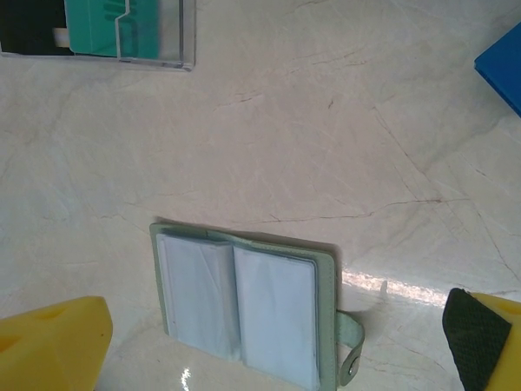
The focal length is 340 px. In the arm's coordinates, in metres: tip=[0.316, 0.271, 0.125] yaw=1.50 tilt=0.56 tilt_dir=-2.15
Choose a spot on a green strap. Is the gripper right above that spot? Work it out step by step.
Green strap: pixel (350, 332)
Going straight down, the gripper lands at: (376, 210)
Offset right in the picture ≈ -0.012 m
Offset up in the picture ≈ -0.081 m
Picture right, in the arm's axes = (cos(yaw), sin(yaw)) = (cos(1.50), sin(1.50)) = (0.071, 0.997)
Picture up, in the arm's axes = (-sin(yaw), cos(yaw)) = (-0.997, 0.071)
Move = offset right × picture right + offset up × picture up = -0.012 × (0.071, 0.997) + (-0.081) × (-0.997, 0.071) = (0.080, -0.018) m
Goal = tip + move = (0.316, 0.271) + (0.080, -0.018) = (0.396, 0.253) m
Distance to move = √(0.080² + (-0.018)²) = 0.082 m
Lined up (within 0.02 m)? 0.082 ≥ 0.02, so no
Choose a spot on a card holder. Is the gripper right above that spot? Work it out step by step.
Card holder: pixel (292, 326)
Going straight down, the gripper lands at: (376, 210)
Offset right in the picture ≈ -0.049 m
Offset up in the picture ≈ -0.084 m
Picture right, in the arm's axes = (cos(yaw), sin(yaw)) = (cos(1.50), sin(1.50)) = (0.071, 0.997)
Picture up, in the arm's axes = (-sin(yaw), cos(yaw)) = (-0.997, 0.071)
Move = offset right × picture right + offset up × picture up = -0.049 × (0.071, 0.997) + (-0.084) × (-0.997, 0.071) = (0.080, -0.055) m
Goal = tip + move = (0.316, 0.271) + (0.080, -0.055) = (0.396, 0.216) m
Distance to move = √(0.080² + (-0.055)²) = 0.097 m
Lined up (within 0.02 m)? 0.097 ≥ 0.02, so no
